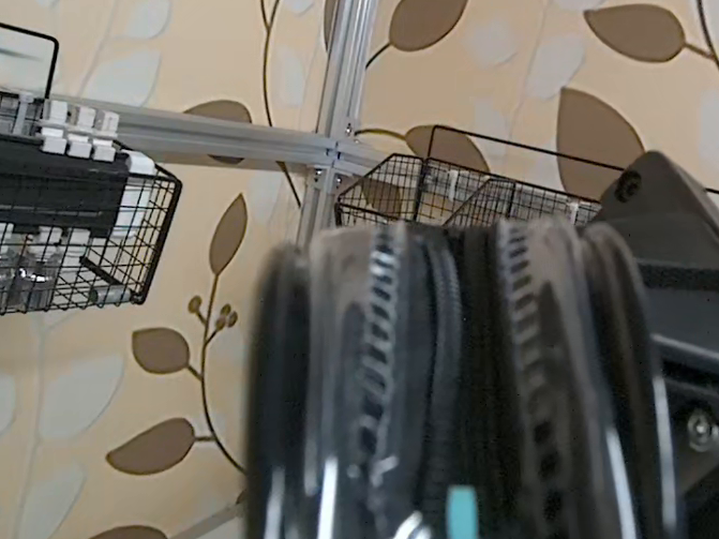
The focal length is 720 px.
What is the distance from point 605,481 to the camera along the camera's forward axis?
0.07 m

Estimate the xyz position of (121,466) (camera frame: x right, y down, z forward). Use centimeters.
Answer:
(-22.3, 17.7, 77.9)

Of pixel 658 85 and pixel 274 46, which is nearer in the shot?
pixel 658 85

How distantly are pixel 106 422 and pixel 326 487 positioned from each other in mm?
722

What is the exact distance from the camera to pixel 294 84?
827 mm

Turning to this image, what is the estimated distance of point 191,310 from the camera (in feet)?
2.61

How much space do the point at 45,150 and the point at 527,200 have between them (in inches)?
17.82

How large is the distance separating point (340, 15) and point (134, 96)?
11.43 inches

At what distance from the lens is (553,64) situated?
2.391ft

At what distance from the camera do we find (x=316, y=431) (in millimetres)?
75

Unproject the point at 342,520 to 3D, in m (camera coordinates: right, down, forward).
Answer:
(-0.001, 0.022, 0.073)

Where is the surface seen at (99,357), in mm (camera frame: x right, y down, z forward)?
(-229, 71, 721)

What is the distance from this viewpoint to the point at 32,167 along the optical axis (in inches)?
16.83

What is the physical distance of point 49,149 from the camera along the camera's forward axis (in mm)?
438

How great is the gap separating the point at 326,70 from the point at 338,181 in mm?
126

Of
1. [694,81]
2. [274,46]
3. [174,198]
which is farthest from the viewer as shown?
[274,46]

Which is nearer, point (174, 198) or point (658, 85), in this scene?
point (174, 198)

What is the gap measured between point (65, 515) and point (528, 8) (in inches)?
25.54

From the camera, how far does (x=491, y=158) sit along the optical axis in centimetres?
77.5

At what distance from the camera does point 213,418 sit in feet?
2.85

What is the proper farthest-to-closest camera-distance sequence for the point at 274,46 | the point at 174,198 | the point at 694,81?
the point at 274,46
the point at 694,81
the point at 174,198

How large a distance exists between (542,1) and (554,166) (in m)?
0.17

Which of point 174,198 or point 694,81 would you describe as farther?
point 694,81
